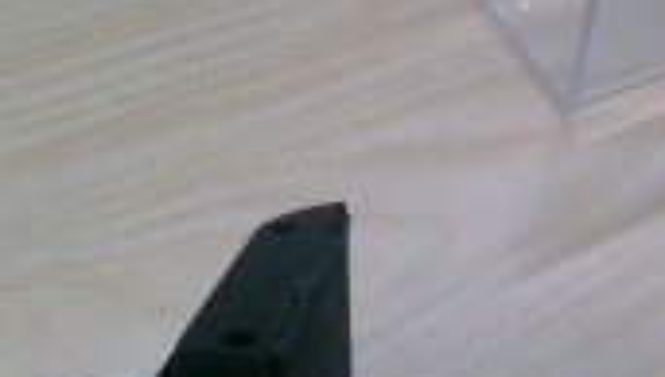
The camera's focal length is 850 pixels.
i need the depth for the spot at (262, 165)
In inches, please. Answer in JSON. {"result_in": 7}
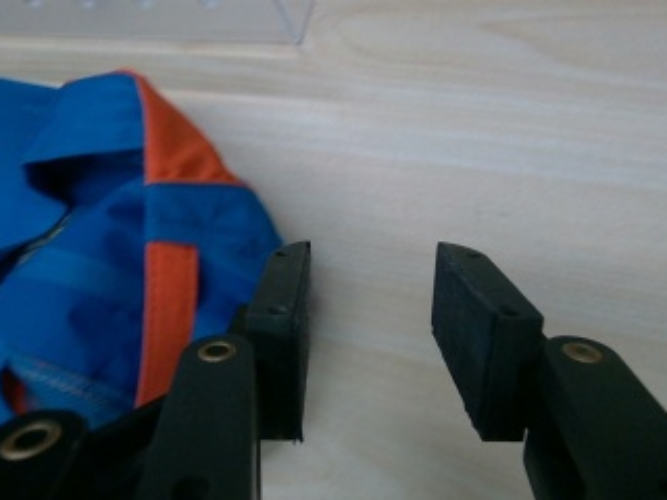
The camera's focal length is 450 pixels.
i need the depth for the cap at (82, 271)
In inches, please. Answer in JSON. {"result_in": 7}
